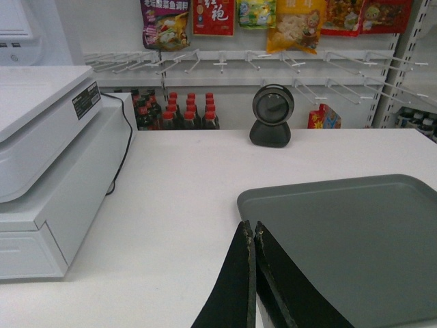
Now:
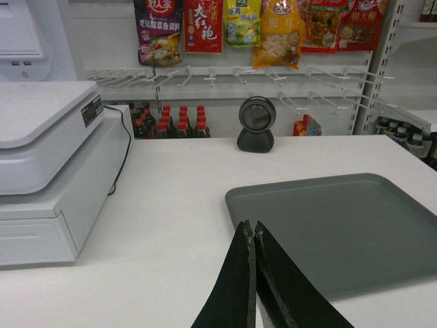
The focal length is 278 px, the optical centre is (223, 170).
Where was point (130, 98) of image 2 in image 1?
[134, 84]
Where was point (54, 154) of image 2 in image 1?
[37, 153]
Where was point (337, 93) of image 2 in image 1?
[358, 80]
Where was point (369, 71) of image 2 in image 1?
[395, 56]
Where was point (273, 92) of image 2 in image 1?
[288, 79]
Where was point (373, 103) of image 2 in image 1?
[397, 92]
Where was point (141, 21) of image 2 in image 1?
[146, 0]
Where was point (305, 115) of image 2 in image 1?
[322, 105]
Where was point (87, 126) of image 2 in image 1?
[80, 117]
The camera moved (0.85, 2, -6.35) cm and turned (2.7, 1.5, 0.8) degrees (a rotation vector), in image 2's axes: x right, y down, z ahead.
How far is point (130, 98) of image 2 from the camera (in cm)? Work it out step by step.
Match in image 1: (134, 84)
Lens distortion: small
With the camera's turn undone = (134, 84) rotated by (-2.7, -1.5, -0.8) degrees = (126, 99)
Parallax in x = 126 - 130 = -4 px, too small to triangulate
Depth by eye ≈ 112.0 cm
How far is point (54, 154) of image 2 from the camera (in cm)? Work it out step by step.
Match in image 1: (37, 153)
Lens distortion: small
With the camera's turn undone = (37, 153) rotated by (-2.7, -1.5, -0.8) degrees = (26, 169)
Parallax in x = 26 - 54 = -28 px
Pixels from centre = 26 - 223 = -197 px
Depth = (focal length · move right - pixels from centre · move ahead) / parallax = (278 · 0.85 - (-197) · (-6.35)) / (-28) = (236.3 - 1250.95) / (-28) = -1014.65 / (-28) = 36.2 cm
